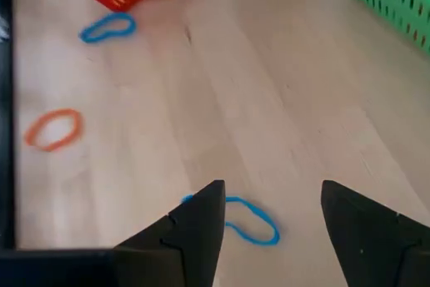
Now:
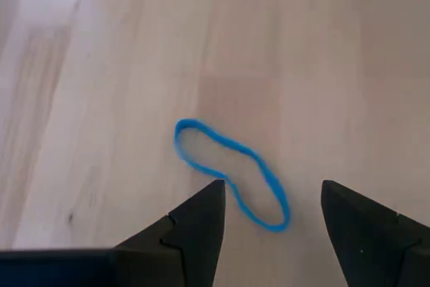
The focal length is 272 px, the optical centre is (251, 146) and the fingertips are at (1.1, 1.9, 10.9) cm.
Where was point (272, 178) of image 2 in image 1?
[257, 209]
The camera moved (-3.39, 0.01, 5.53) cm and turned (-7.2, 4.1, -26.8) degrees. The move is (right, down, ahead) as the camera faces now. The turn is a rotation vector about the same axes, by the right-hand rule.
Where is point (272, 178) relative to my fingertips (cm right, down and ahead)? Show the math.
Match in image 1: (257, 209)
Lens distortion: small
Without the rotation = (257, 209) rotated by (7.2, -4.1, 26.8) degrees = (217, 167)
Shift in x = 217 − 272 = -55 px
Pixels from centre = 217 − 251 = -34 px
Depth = (focal length × move right − pixels from centre × move ahead) ÷ shift = (272 × (-3.39) − (-34) × 5.53) ÷ (-55) = (-922.08 − (-188.02)) ÷ (-55) = -734.06 ÷ (-55) = 13.3 cm
Right of the camera = (x − centre x) × depth ÷ focal length = (272 − 251) × 13.3 ÷ 272 = 1.0 cm
Down from the camera = (y − centre y) × depth ÷ focal length = (178 − 146) × 13.3 ÷ 272 = 1.6 cm
Offset = (right, down, depth) − fingertips = (1.0, 1.6, 13.3) − (1.1, 1.9, 10.9) = (-0.1, -0.3, 2.4) cm
Would closing now pinch that exact spot? no
